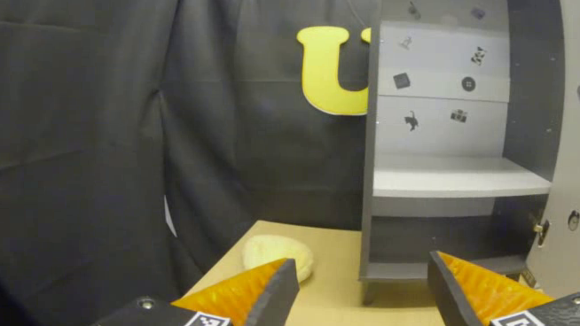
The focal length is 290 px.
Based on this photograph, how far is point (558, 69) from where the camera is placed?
322 mm

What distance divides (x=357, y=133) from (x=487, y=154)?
396mm

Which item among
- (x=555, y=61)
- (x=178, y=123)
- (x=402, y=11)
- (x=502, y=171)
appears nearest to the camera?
(x=555, y=61)

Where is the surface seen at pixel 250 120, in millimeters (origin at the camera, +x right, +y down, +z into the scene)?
(-133, -152, 922)

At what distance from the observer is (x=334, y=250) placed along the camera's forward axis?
2.738 feet

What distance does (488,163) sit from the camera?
0.568m

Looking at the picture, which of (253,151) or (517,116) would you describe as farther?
(253,151)

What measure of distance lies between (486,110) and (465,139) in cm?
11.0

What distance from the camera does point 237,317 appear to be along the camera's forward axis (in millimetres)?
98

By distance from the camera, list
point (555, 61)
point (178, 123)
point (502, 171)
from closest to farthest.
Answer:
point (555, 61) < point (502, 171) < point (178, 123)

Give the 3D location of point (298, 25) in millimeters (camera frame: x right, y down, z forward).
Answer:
(7, -503, 826)

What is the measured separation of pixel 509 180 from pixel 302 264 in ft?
1.669

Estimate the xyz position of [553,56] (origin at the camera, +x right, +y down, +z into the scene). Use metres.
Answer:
(0.498, -0.221, 0.329)

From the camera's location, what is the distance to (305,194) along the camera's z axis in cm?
94.5

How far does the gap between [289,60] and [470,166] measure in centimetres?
64.3

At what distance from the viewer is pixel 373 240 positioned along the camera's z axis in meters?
0.639

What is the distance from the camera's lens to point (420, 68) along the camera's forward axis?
24.80 inches

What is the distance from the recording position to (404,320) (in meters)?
0.513

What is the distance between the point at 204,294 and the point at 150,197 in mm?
916

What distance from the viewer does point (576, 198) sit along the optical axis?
285 mm

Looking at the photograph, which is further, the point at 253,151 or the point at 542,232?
the point at 253,151

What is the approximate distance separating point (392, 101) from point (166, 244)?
94.5 cm

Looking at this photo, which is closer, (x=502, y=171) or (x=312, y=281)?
(x=502, y=171)
